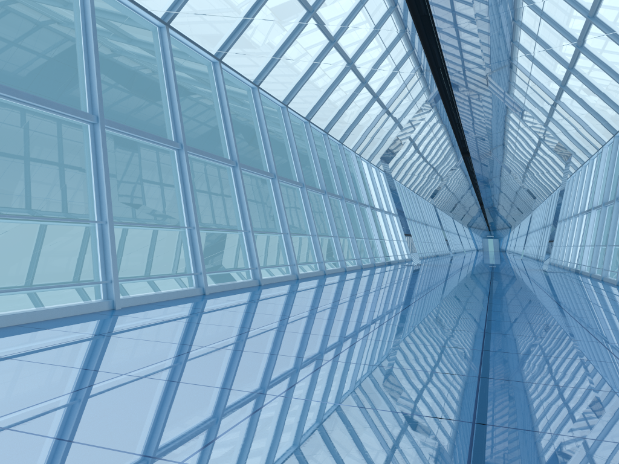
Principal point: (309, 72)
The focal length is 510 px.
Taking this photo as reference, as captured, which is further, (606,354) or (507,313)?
(507,313)

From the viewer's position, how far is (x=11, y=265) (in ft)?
145

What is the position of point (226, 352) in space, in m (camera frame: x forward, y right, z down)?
(3.78, -0.61, 2.07)

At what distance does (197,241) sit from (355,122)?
25.7 feet

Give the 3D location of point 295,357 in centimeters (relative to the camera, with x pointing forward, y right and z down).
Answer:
(370, -10, 206)

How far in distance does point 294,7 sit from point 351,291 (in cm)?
502

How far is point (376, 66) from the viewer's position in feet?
29.6

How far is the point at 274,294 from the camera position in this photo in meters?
7.87

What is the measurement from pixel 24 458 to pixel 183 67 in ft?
144

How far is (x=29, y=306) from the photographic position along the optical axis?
4241 cm

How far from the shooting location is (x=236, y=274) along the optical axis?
31.8 metres

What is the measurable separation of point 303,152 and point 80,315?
29159 millimetres

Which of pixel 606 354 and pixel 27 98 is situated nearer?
pixel 606 354

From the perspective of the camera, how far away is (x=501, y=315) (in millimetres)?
6313

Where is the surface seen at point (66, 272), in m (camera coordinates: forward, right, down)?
(42.03, -19.93, 16.45)

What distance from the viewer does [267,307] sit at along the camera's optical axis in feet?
20.7

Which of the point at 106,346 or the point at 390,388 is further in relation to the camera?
the point at 106,346

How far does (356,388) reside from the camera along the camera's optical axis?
2958 mm

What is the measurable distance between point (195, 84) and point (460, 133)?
3223cm

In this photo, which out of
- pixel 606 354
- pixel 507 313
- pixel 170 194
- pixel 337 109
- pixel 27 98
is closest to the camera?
pixel 606 354

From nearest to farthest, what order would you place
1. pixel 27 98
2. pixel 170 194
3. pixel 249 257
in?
pixel 27 98
pixel 249 257
pixel 170 194

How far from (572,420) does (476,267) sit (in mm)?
19682

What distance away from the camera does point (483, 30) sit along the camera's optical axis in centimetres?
718
